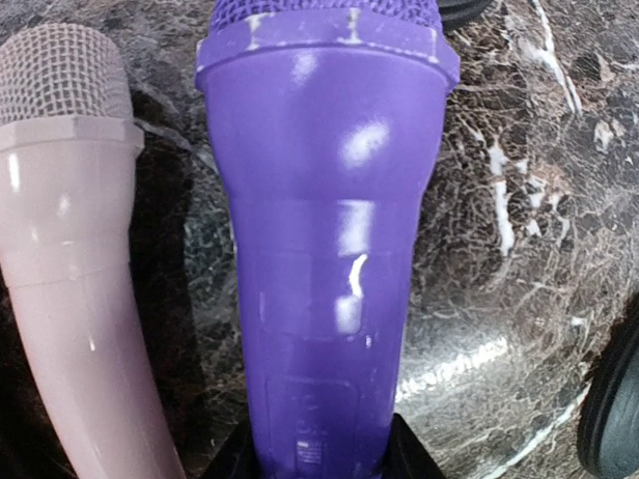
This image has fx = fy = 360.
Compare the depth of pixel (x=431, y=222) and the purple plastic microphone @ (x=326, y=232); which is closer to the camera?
The purple plastic microphone @ (x=326, y=232)
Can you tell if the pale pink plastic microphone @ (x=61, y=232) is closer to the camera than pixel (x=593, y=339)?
Yes
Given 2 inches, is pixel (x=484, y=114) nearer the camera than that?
No
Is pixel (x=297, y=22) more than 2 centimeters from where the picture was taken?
Yes
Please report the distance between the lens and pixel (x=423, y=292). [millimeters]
111 millimeters
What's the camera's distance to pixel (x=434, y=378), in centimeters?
11.3 centimeters
